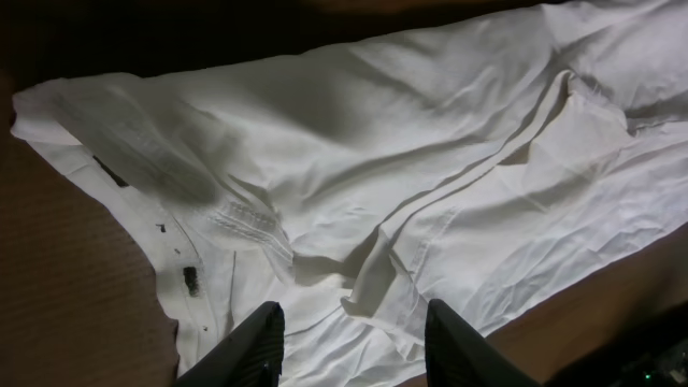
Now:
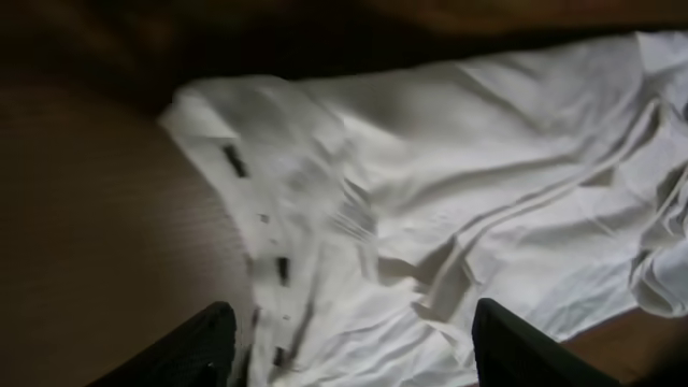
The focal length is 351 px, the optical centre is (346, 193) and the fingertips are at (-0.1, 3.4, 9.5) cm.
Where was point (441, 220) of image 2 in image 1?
[358, 211]
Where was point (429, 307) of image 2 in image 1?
[355, 303]
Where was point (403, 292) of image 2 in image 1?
[334, 290]
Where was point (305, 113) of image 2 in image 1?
[166, 110]
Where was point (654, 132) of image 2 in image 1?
[563, 105]
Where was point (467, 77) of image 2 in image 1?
[357, 60]
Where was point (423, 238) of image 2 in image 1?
[341, 232]
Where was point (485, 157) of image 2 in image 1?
[388, 143]
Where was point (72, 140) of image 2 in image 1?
out of view
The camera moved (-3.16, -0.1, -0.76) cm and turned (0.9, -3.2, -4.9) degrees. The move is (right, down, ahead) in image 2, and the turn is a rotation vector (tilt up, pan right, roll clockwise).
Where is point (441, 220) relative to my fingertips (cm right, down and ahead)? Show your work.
Match in image 1: (358, 211)
Lens distortion: small
Corrected for the turn = (358, 211) rotated by (-0.9, 3.2, 4.9) degrees = (376, 218)
Shift in x = 376 - 441 = -65 px
Pixels from centre = 376 - 346 = 30 px
Depth = (focal length × move right - pixels from centre × move ahead) / shift = (351 × (-3.16) - 30 × (-0.76)) / (-65) = (-1109.16 - (-22.8)) / (-65) = -1086.36 / (-65) = 16.7 cm
Right of the camera = (x - centre x) × depth / focal length = (441 - 346) × 16.7 / 351 = 4.5 cm
Down from the camera = (y - centre y) × depth / focal length = (220 - 193) × 16.7 / 351 = 1.3 cm
Offset = (right, down, depth) - fingertips = (4.5, 1.3, 16.7) - (-0.1, 3.4, 9.5) = (4.6, -2.1, 7.2) cm
Between the fingers? no
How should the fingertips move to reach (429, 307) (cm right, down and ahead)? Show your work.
Match in image 1: (355, 303)
Lens distortion: small
Corrected for the turn = (355, 303) rotated by (-0.9, 3.2, 4.9) degrees = (365, 311)
Shift in x = 365 - 429 = -64 px
Pixels from centre = 365 - 346 = 19 px
Depth = (focal length × move right - pixels from centre × move ahead) / shift = (351 × (-3.16) - 19 × (-0.76)) / (-64) = (-1109.16 - (-14.44)) / (-64) = -1094.72 / (-64) = 17.1 cm
Right of the camera = (x - centre x) × depth / focal length = (429 - 346) × 17.1 / 351 = 4.0 cm
Down from the camera = (y - centre y) × depth / focal length = (307 - 193) × 17.1 / 351 = 5.6 cm
Offset = (right, down, depth) - fingertips = (4.0, 5.6, 17.1) - (-0.1, 3.4, 9.5) = (4.1, 2.2, 7.6) cm
Between the fingers? no
